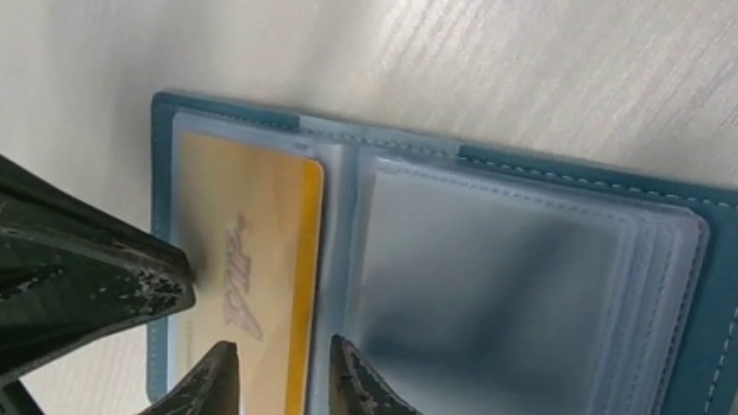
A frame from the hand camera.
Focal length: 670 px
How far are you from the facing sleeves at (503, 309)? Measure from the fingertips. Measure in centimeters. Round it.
5 cm
